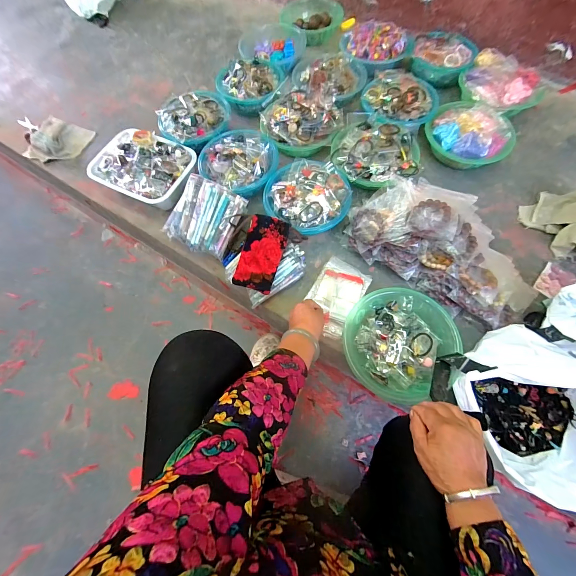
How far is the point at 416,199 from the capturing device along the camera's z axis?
2.109ft

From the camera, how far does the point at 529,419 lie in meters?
0.538

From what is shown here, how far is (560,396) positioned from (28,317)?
58.53 inches

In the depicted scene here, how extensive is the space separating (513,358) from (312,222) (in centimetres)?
50.9

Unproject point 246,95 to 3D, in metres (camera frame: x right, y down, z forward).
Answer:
(-0.134, -0.628, 0.907)

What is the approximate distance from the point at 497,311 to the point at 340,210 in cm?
42.2

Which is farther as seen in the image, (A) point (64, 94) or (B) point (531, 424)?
(A) point (64, 94)

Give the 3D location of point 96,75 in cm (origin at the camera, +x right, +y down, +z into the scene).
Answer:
(-76.2, -84.9, 111.8)

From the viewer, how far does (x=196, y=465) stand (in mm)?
246

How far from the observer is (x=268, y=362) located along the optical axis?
0.419 meters

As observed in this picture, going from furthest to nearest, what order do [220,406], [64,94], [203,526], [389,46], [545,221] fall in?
1. [64,94]
2. [389,46]
3. [545,221]
4. [220,406]
5. [203,526]

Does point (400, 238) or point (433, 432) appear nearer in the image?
point (433, 432)

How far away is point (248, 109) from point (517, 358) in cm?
101.5

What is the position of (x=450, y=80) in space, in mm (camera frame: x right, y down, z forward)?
(529, -672, 895)

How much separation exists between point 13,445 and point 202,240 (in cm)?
86.0

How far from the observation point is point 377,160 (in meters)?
0.739

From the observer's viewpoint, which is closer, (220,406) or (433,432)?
(220,406)

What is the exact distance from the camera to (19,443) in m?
0.850

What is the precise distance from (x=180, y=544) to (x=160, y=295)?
840mm

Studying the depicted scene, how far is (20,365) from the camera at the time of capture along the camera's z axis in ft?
2.926

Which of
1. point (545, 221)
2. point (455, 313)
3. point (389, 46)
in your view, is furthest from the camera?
point (389, 46)

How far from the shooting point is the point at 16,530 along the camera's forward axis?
72.0cm

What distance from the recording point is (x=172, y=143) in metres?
0.822
